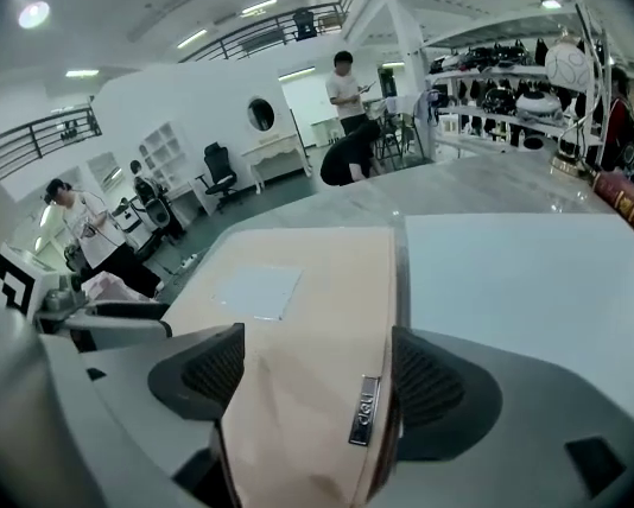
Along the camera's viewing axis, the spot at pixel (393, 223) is 0.27 m out.
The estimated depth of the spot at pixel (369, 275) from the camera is 0.15 m.
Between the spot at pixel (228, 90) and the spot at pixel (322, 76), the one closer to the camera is the spot at pixel (228, 90).
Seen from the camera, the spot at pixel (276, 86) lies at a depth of 2.18 m.
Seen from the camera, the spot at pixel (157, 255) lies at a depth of 2.46 m.
